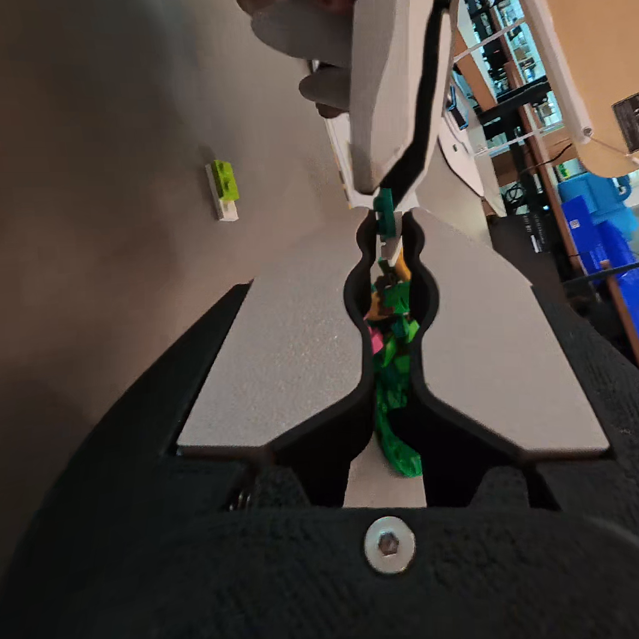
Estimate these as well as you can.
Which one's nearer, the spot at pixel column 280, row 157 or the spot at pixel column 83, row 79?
the spot at pixel column 83, row 79
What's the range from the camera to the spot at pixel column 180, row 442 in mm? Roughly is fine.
roughly 73 mm
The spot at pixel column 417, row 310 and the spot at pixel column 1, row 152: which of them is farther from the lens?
the spot at pixel column 1, row 152
